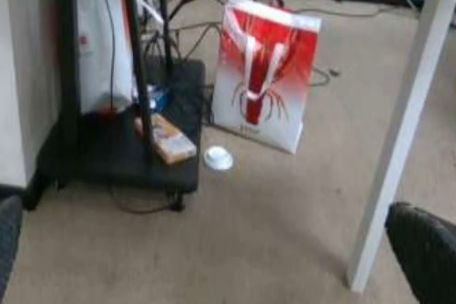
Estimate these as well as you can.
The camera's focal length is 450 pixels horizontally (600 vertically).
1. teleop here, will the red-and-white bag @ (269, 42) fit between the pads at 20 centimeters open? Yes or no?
No
